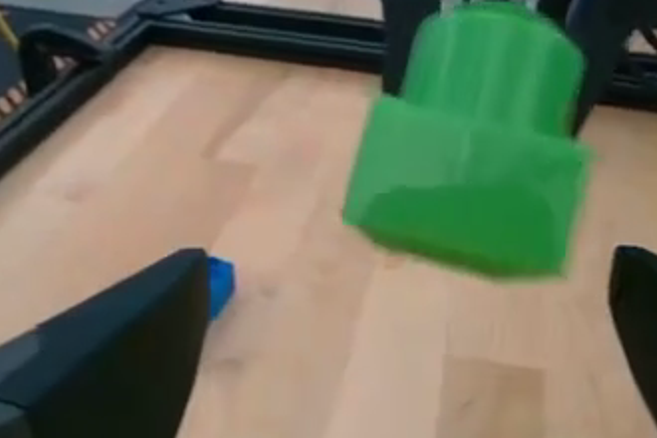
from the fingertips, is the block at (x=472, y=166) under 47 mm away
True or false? True.
